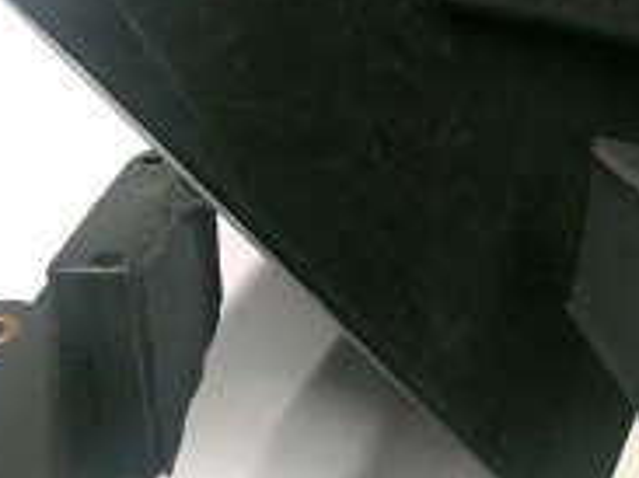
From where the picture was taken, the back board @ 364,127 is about 0.108 meters away.
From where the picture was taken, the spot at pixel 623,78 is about 0.114 meters away.
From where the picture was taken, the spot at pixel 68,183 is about 0.153 meters away.
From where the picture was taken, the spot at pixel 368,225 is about 0.108 meters away.
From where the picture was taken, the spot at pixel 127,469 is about 0.085 meters away.
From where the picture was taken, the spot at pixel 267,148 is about 0.102 meters away.
